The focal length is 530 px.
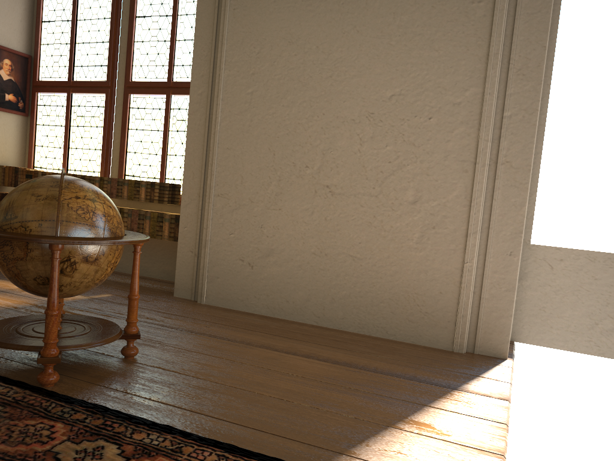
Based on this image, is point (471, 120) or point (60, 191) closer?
point (60, 191)

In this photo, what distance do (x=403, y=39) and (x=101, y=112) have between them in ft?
16.6

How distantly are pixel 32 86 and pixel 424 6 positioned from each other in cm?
673

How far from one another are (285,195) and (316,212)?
43 cm

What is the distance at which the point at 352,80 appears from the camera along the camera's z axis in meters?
5.73

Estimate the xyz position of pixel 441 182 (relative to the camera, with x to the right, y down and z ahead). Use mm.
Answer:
(1370, -599, 5410)

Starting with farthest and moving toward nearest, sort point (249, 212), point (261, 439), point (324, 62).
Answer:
point (249, 212), point (324, 62), point (261, 439)

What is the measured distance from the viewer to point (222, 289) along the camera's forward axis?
6429 mm

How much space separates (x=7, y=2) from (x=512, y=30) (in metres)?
7.60

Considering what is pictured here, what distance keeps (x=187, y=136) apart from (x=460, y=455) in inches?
197

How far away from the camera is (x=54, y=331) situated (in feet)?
11.4

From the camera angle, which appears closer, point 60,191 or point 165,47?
point 60,191

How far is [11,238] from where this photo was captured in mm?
3321

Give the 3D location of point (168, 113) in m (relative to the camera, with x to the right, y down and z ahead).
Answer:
(-2.01, -1.86, 7.74)

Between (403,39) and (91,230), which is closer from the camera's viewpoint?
(91,230)

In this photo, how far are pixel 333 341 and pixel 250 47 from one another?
3497 mm

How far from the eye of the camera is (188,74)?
25.2 ft

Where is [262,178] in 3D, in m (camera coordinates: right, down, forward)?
(-0.52, -0.73, 6.18)

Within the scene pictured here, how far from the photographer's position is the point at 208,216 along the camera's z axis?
6.47 m

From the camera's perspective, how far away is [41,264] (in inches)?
140

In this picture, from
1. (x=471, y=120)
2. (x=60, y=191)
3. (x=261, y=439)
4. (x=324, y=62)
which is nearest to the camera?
(x=261, y=439)

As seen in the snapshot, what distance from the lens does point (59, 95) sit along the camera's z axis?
28.3ft

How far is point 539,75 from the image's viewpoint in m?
5.11
